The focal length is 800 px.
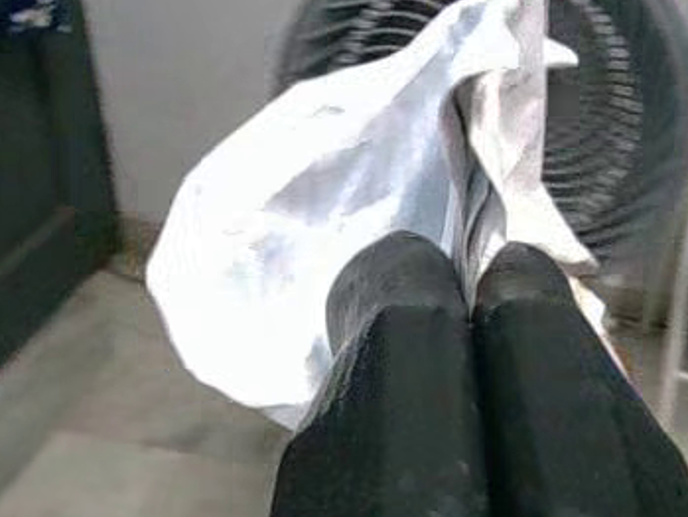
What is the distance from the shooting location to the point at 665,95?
0.461 metres

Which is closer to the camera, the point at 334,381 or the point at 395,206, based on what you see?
the point at 334,381

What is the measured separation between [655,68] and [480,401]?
44.5cm

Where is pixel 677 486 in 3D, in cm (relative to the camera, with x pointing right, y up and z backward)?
(2.7, -1.8, -6.3)

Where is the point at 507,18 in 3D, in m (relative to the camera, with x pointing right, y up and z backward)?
(0.023, 0.034, -0.112)

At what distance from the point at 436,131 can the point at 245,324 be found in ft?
0.126

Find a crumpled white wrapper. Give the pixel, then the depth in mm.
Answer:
(369, 174), 116 mm

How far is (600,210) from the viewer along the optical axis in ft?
1.607

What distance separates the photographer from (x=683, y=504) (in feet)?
0.205

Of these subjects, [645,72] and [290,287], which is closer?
[290,287]

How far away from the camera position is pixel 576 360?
0.069 metres

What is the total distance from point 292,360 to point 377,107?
3.9 centimetres

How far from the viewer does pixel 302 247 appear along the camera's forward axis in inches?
4.64

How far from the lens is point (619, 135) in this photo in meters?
0.476

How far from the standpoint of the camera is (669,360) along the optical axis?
3.222 ft

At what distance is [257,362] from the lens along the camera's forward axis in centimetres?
11.3

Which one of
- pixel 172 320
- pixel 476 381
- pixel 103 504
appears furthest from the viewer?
pixel 103 504

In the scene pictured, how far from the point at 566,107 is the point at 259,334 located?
40.7 cm
